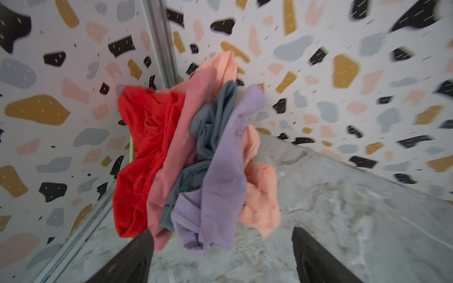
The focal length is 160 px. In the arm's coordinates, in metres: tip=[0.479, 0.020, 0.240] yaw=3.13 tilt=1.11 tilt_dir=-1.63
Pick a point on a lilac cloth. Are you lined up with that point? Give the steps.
Lilac cloth: pixel (206, 210)
Going straight down, the gripper lands at: (211, 265)
Offset right in the picture ≈ -0.010 m
Offset up in the picture ≈ 0.043 m
Picture right, in the arm's axes = (cos(yaw), sin(yaw)) = (cos(3.13), sin(3.13)) = (-1.000, 0.012)
Picture up, in the arm's axes = (-sin(yaw), cos(yaw)) = (-0.012, -1.000)
Move = offset right × picture right + offset up × picture up = -0.010 × (-1.000, 0.012) + 0.043 × (-0.012, -1.000) = (0.009, -0.043) m
Target = tip + move = (0.479, 0.020) + (0.009, -0.043) = (0.488, -0.023) m
Length of the move = √(0.009² + (-0.043)²) = 0.044 m
Lined up (within 0.02 m)? 0.044 ≥ 0.02, so no
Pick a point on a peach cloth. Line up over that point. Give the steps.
Peach cloth: pixel (222, 61)
Going straight down, the gripper lands at: (211, 265)
Offset right in the picture ≈ 0.007 m
Offset up in the picture ≈ 0.302 m
Picture right, in the arm's axes = (cos(yaw), sin(yaw)) = (cos(3.13), sin(3.13)) = (-1.000, 0.012)
Picture up, in the arm's axes = (-sin(yaw), cos(yaw)) = (-0.012, -1.000)
Move = offset right × picture right + offset up × picture up = 0.007 × (-1.000, 0.012) + 0.302 × (-0.012, -1.000) = (-0.011, -0.302) m
Target = tip + move = (0.479, 0.020) + (-0.011, -0.302) = (0.468, -0.282) m
Length of the move = √((-0.011)² + (-0.302)²) = 0.302 m
Already lined up (within 0.02 m)? 0.302 ≥ 0.02, so no
